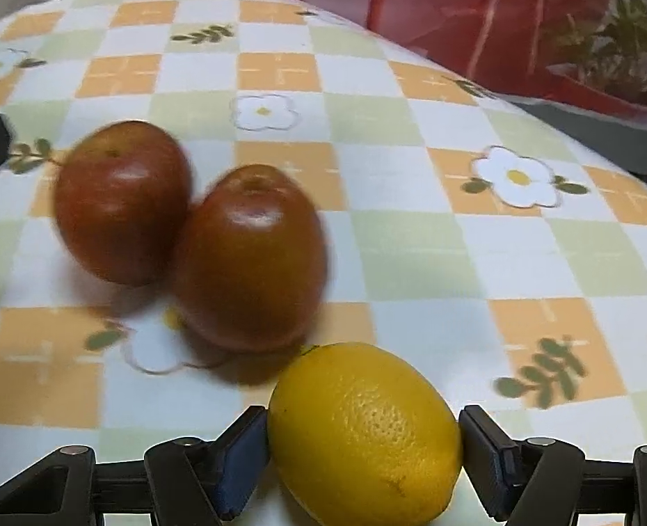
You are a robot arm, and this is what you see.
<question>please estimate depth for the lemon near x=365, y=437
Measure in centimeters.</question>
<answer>11.6</answer>
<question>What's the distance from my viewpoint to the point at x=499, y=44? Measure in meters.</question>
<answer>0.812</answer>
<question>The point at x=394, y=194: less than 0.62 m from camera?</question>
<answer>yes</answer>
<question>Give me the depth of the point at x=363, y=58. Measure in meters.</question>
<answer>0.363</answer>
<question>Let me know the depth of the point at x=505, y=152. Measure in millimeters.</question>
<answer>304</answer>
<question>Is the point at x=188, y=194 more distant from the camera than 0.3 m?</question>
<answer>no</answer>
